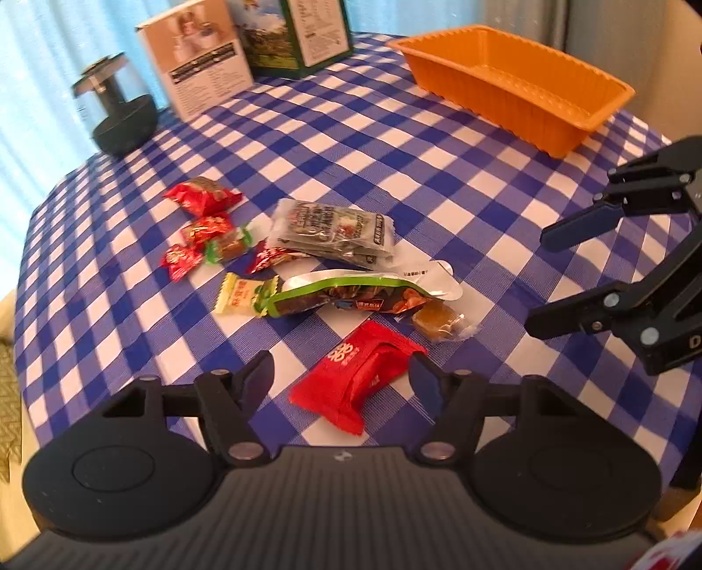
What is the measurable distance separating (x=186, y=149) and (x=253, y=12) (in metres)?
0.251

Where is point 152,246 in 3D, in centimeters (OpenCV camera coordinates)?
(-18.1, -2.9, 27.6)

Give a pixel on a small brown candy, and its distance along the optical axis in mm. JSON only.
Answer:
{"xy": [441, 322], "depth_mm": 180}

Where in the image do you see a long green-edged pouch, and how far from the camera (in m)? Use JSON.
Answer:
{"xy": [347, 296], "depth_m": 0.188}

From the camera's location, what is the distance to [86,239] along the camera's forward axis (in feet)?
1.008

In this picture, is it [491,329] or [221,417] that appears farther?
[491,329]

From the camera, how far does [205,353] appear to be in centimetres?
20.6

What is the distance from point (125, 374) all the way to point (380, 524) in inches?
9.38

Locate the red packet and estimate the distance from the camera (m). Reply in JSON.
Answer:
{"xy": [358, 384], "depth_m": 0.158}

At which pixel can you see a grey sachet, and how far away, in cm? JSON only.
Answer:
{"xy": [336, 230], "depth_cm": 21.6}

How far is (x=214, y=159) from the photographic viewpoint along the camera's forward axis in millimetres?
337

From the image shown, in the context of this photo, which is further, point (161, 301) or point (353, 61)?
point (353, 61)

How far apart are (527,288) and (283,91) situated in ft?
1.349

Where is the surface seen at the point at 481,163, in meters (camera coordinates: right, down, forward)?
(0.129, -0.105, 0.273)

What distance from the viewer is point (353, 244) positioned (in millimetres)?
213

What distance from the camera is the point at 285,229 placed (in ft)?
0.697

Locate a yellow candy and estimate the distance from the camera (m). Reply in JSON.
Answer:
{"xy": [244, 298], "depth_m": 0.213}

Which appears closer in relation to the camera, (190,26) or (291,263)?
(291,263)

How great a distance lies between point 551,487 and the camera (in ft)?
0.137

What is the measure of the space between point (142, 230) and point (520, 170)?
1.229 feet

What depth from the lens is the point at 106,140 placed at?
0.387 meters

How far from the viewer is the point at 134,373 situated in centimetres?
20.3
